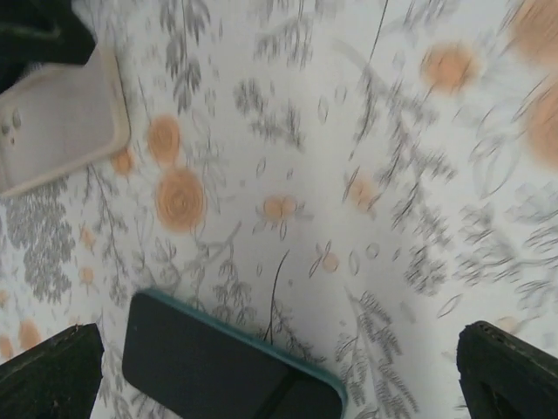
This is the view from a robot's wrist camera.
The gripper's remaining advance to be level with the phone case at (55, 122) is 0.211 m.
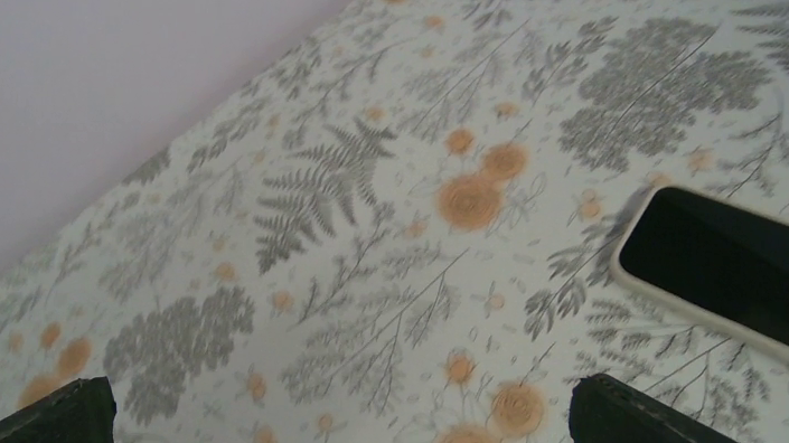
The gripper's remaining advance to be level with the phone case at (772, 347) is 0.128 m.
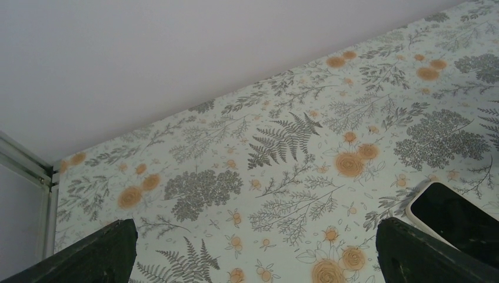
The gripper's remaining advance to be level with the phone is 0.192 m.
